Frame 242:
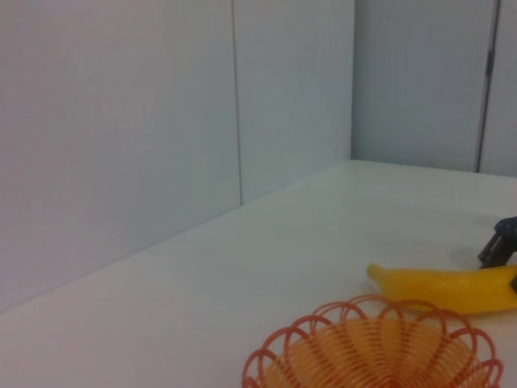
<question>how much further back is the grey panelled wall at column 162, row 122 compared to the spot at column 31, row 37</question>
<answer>5.6 in</answer>
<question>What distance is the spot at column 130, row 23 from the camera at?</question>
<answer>21.4 in</answer>
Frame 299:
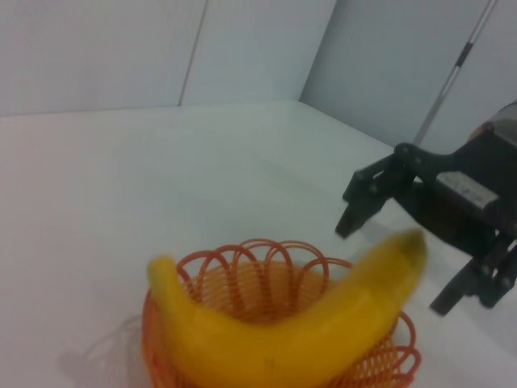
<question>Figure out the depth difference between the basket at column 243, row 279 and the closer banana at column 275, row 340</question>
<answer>2.8 in</answer>
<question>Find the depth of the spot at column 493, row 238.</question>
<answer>10.0 in</answer>
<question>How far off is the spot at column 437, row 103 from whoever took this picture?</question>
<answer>34.4 in</answer>
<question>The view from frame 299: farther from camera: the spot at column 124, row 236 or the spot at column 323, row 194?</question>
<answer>the spot at column 323, row 194</answer>
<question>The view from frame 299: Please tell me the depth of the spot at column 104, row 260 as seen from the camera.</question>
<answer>13.2 in</answer>
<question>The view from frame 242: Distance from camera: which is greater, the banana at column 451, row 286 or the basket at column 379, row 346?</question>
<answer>the banana</answer>
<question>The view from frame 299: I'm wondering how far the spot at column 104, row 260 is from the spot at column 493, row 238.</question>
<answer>9.4 in</answer>
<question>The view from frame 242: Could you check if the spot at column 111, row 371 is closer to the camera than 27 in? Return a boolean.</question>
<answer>true</answer>
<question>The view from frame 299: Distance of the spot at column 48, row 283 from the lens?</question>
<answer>11.8 in</answer>
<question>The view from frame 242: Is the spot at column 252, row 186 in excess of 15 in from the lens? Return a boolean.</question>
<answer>true</answer>
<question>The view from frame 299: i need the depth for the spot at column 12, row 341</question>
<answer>10.0 in</answer>
